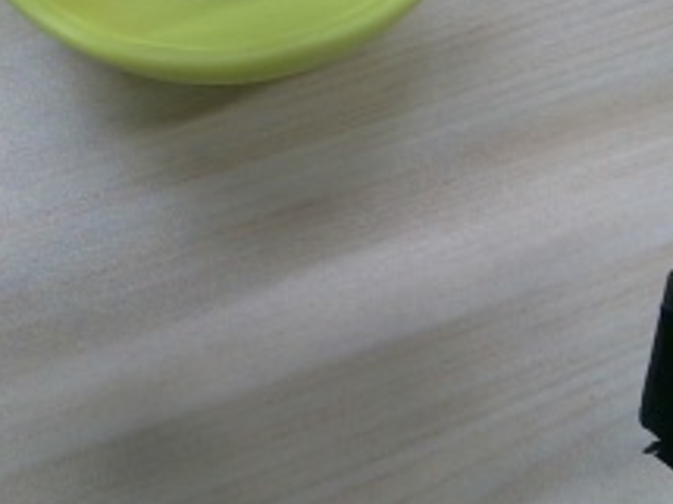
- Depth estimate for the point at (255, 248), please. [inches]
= 5.2
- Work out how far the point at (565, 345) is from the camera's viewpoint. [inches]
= 5.2
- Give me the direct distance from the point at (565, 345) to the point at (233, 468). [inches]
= 2.6
